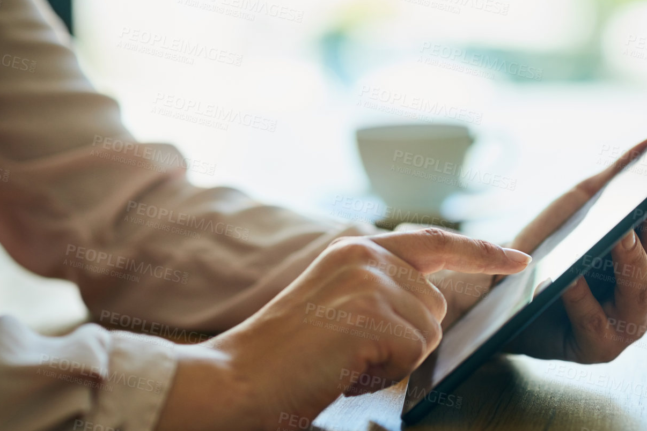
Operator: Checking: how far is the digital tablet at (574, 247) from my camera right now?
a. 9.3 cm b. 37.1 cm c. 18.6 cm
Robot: b.
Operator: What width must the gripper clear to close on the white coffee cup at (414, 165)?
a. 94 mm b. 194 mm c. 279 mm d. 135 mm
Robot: a.
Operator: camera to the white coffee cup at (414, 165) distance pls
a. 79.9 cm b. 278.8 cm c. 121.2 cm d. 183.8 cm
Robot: a.
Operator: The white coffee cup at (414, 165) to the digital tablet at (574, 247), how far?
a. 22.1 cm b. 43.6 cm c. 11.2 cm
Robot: b.
